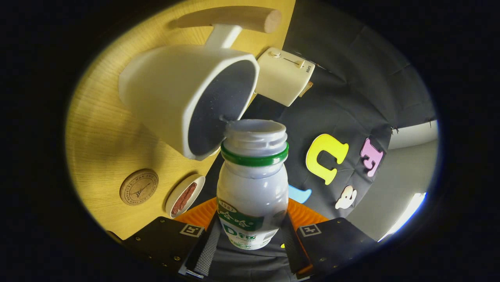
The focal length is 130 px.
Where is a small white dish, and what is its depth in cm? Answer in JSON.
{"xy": [170, 202], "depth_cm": 26.6}
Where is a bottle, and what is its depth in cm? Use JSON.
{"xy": [252, 184], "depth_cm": 7.8}
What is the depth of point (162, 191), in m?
0.253
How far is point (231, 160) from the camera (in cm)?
7.7
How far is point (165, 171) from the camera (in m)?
0.243
